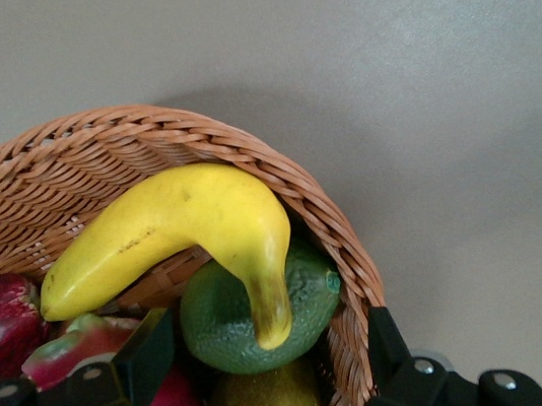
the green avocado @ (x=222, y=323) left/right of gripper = left
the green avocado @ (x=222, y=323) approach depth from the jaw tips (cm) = 0.5
